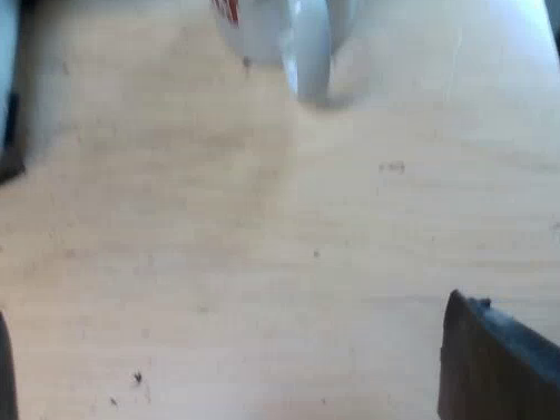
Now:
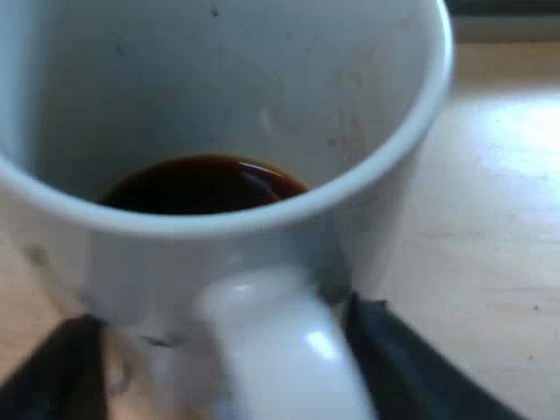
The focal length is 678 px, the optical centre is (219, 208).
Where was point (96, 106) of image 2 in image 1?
out of view
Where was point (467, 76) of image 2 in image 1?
out of view
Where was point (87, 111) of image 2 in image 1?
out of view
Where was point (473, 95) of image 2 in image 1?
out of view
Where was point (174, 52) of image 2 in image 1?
out of view
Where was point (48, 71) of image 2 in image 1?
out of view
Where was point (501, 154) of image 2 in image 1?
out of view
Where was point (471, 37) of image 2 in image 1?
out of view
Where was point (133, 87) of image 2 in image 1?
out of view
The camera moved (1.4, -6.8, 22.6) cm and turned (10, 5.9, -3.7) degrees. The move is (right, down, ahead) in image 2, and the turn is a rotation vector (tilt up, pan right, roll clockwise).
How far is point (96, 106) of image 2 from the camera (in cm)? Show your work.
Same point in image 1: out of view, so can't triangulate
Depth ≈ 16.1 cm
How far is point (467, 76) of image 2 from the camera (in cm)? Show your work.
Same point in image 1: out of view, so can't triangulate
Depth ≈ 24.2 cm
